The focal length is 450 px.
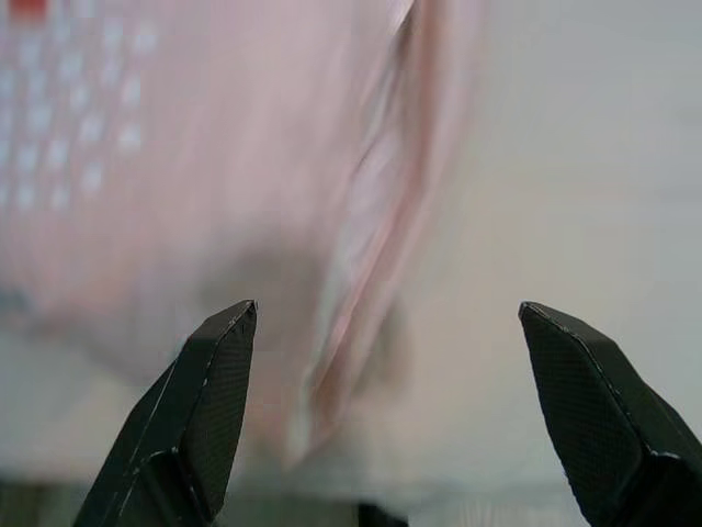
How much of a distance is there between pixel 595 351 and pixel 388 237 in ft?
0.557

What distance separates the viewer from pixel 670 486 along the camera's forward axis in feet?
0.217

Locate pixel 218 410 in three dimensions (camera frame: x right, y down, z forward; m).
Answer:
(-0.025, 0.028, 0.083)

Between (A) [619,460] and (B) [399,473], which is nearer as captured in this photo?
(A) [619,460]

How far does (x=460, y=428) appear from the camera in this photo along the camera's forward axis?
8.58 inches

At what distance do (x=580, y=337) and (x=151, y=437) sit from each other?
0.261ft

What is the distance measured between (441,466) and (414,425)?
0.022m

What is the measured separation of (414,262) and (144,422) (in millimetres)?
190

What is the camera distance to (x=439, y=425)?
0.221 m

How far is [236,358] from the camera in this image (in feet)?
0.317

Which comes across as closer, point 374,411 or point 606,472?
point 606,472

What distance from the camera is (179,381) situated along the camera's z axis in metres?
0.078

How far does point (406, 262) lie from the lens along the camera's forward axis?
0.247 metres

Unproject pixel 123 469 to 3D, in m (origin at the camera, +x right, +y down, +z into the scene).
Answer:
(-0.033, 0.031, 0.064)

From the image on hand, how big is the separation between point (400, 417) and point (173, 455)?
6.92 inches

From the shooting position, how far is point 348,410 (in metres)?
0.233

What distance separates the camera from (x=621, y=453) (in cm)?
7.1

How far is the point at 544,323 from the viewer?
10.1cm

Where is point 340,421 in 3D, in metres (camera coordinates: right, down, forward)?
(-0.006, 0.085, 0.232)

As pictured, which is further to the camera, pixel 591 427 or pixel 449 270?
pixel 449 270

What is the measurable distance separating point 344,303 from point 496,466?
10.8 centimetres
